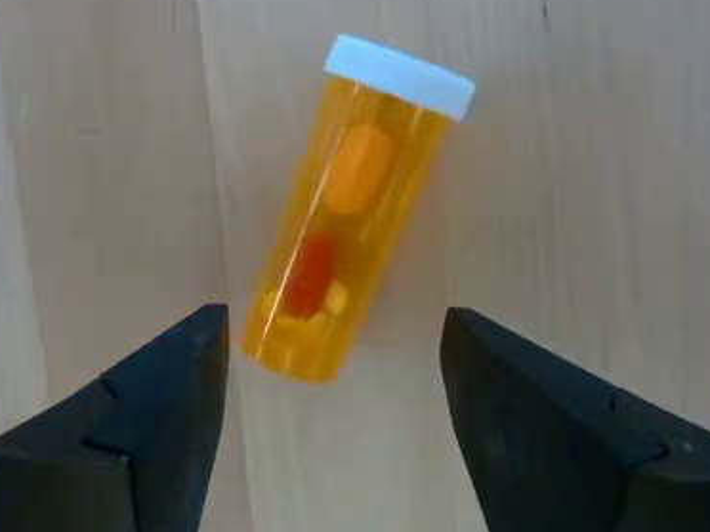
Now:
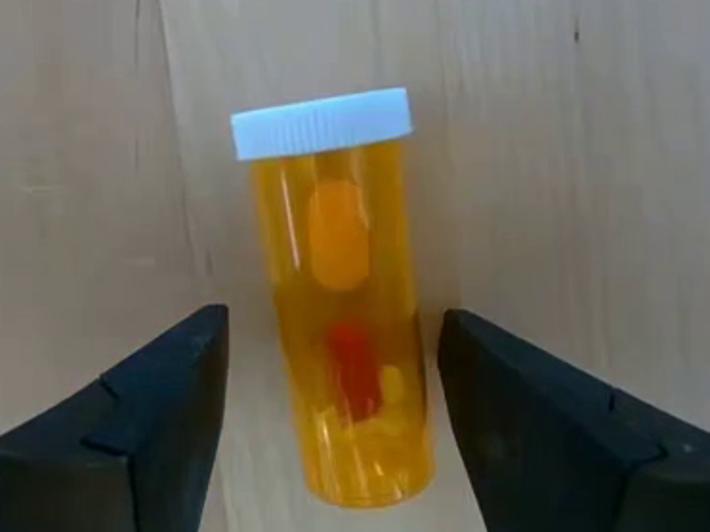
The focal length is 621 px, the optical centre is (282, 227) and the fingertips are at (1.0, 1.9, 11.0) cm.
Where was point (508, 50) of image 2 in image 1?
[487, 32]
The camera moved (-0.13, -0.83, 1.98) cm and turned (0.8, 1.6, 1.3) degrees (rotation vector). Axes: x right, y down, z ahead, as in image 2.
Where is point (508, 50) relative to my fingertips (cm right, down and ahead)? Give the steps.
Same point in image 1: (487, 32)
Lens distortion: small
With the camera's turn undone = (487, 32) rotated by (-0.8, -1.6, -1.3) degrees = (463, 39)
Shift in x = 463 - 508 = -45 px
Pixels from centre = 463 - 282 = 181 px
Depth = (focal length * move right - pixels from centre * move ahead) / shift = (621 * (-0.13) - 181 * 1.98) / (-45) = (-80.73 - 358.38) / (-45) = -439.11 / (-45) = 9.8 cm
Right of the camera = (x - centre x) * depth / focal length = (508 - 282) * 9.8 / 621 = 3.6 cm
Down from the camera = (y - centre y) * depth / focal length = (50 - 227) * 9.8 / 621 = -2.8 cm
From the fingertips = (right, down, depth) - fingertips = (3.6, -2.8, 9.8) - (1.0, 1.9, 11.0) = (2.6, -4.7, -1.2) cm
Between the fingers? no
